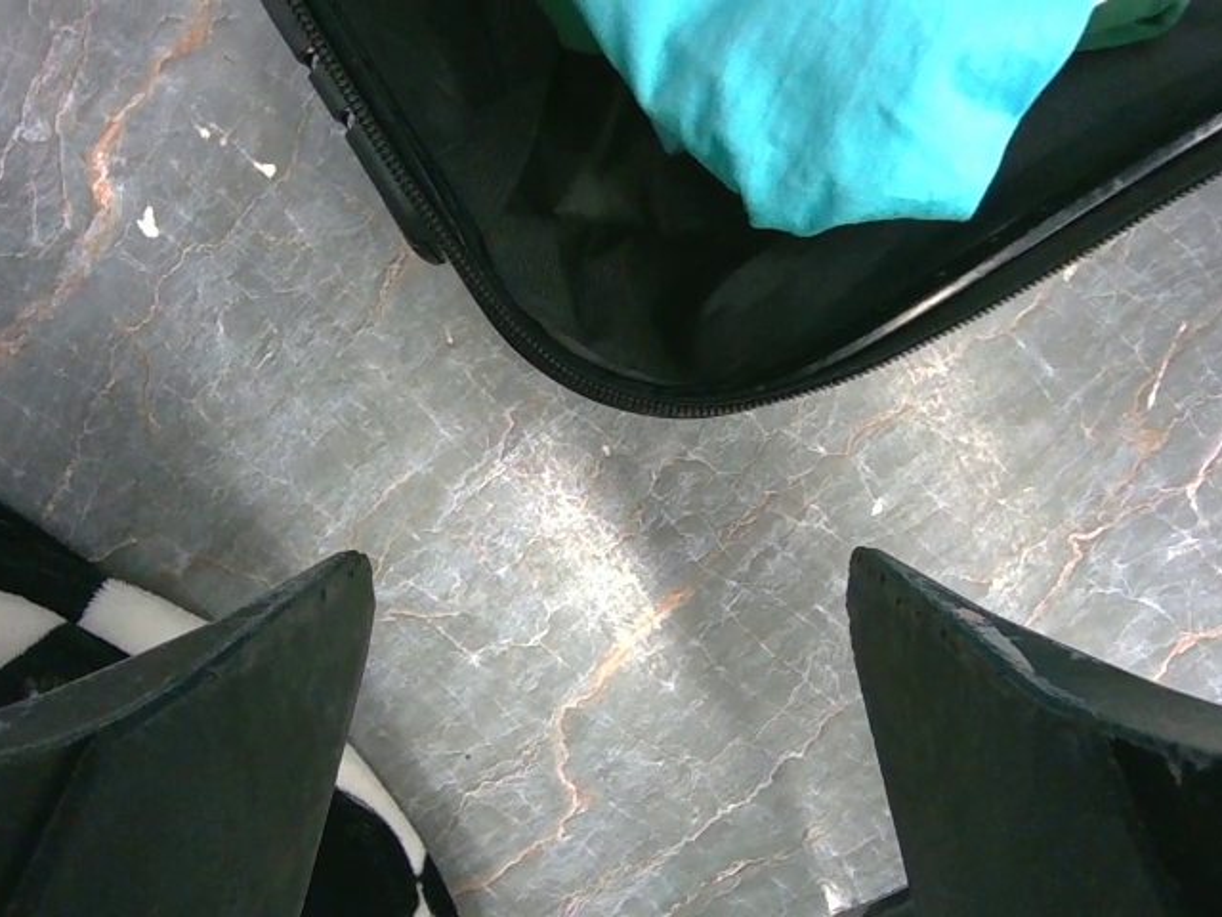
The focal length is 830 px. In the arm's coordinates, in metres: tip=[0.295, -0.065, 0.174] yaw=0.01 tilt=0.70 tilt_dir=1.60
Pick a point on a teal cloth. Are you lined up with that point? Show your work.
Teal cloth: at (848, 104)
Spot straight below the gripper: (616, 431)
Gap right in the image ≈ 0.053 m
Gap up in the image ≈ 0.088 m
Image right, in the arm's axes = (cos(yaw), sin(yaw)) = (cos(0.01), sin(0.01)) = (1.000, 0.010)
Image up, in the arm's axes = (-sin(yaw), cos(yaw)) = (-0.010, 1.000)
Move = gap right * image right + gap up * image up = 0.053 * (1.000, 0.010) + 0.088 * (-0.010, 1.000) = (0.052, 0.089) m
Goal = tip + move = (0.295, -0.065) + (0.052, 0.089) = (0.347, 0.024) m
Distance to move = sqrt(0.052^2 + 0.089^2) = 0.103 m
Lined up (within 0.02 m)? 0.103 >= 0.02, so no
